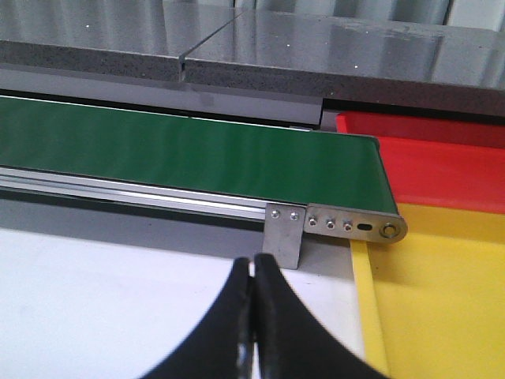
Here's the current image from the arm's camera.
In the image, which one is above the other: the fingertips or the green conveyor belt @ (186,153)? The green conveyor belt @ (186,153)
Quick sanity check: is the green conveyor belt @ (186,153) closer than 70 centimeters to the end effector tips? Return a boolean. True
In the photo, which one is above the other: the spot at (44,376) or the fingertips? The fingertips
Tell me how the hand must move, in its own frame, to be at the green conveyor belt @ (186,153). Left: 6.4 centimeters, down: 3.8 centimeters and forward: 27.0 centimeters
